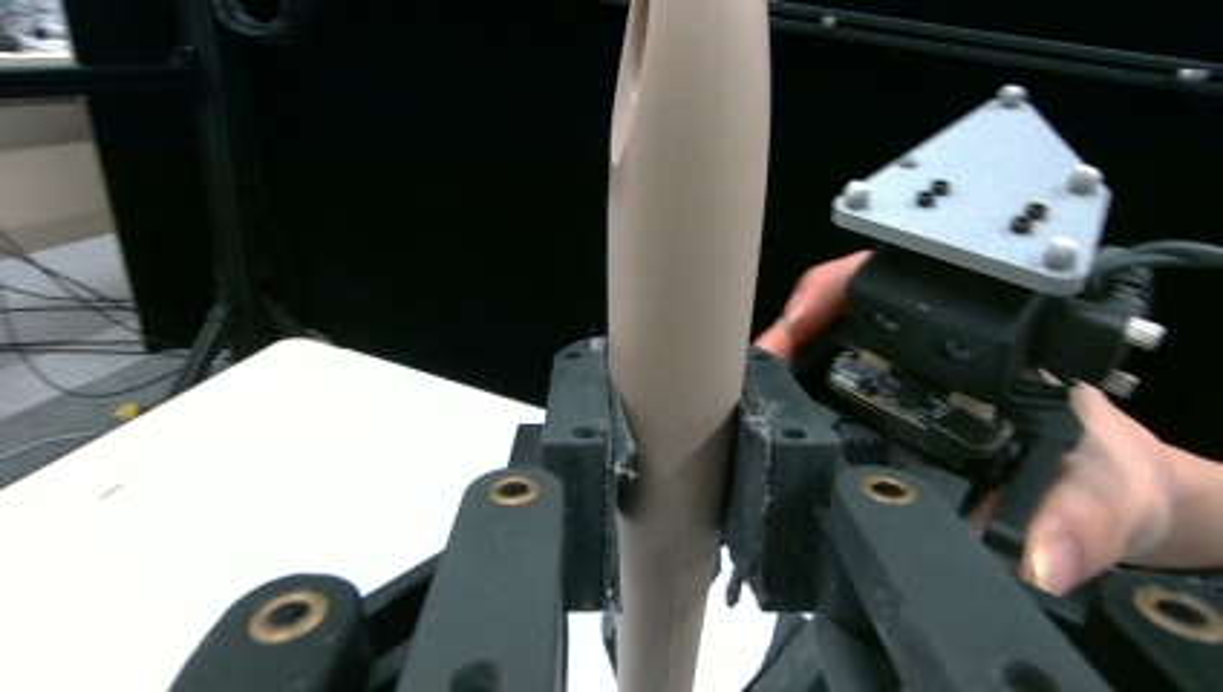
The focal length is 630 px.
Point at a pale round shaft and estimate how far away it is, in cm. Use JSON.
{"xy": [690, 122], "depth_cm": 7.4}
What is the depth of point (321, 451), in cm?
49.5
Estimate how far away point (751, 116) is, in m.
0.076
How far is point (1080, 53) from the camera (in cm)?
87.3
